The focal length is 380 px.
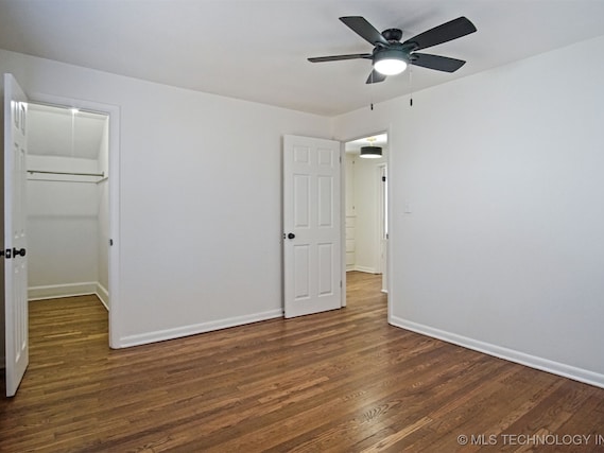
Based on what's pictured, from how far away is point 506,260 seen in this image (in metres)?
3.12

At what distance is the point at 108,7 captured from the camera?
2.28m

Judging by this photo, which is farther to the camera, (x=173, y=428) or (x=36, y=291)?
(x=36, y=291)

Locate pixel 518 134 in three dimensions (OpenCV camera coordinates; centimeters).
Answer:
(175, -74, 302)

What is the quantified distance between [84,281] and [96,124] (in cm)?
236

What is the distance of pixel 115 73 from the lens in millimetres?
3389

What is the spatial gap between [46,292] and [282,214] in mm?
3759

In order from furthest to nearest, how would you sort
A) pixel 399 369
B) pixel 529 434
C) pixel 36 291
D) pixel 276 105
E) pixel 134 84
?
pixel 36 291 > pixel 276 105 > pixel 134 84 > pixel 399 369 > pixel 529 434

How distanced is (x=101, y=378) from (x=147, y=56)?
2456 mm

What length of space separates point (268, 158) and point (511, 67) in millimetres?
2509

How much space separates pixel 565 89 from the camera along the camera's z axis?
9.03ft

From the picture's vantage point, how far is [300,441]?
1.99 metres

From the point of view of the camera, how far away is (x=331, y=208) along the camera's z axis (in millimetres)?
4749

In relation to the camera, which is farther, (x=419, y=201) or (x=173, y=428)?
(x=419, y=201)

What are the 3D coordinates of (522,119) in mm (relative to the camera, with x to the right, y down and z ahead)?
(1763, -856, 2988)

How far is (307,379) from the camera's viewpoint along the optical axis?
9.03 ft

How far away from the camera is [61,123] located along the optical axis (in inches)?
197

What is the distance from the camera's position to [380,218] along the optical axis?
24.6 feet

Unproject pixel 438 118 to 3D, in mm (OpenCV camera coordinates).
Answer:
(1316, -1039, 3614)

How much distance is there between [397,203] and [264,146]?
63.2 inches

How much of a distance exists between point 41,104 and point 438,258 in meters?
3.74

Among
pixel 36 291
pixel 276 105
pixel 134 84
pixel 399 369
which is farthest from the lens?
pixel 36 291

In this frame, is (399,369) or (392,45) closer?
(392,45)
